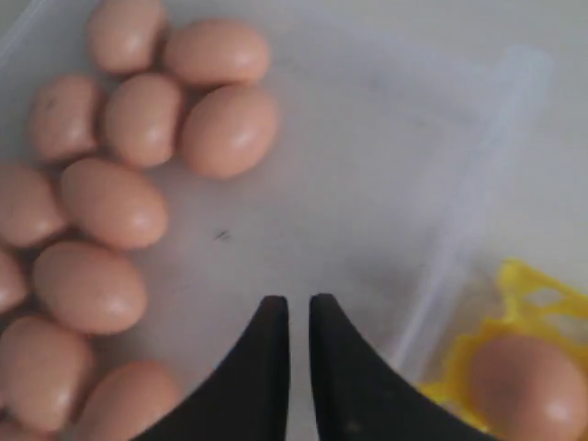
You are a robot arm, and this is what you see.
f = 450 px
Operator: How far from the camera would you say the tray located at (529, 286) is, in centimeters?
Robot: The tray located at (529, 286) sits about 21.6 cm away.
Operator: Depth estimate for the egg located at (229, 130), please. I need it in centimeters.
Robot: It's roughly 21.7 cm from the lens.
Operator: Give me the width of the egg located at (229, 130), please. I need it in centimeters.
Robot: roughly 4.7 cm
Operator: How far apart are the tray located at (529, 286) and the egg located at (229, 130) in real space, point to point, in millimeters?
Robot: They're about 161 mm apart.
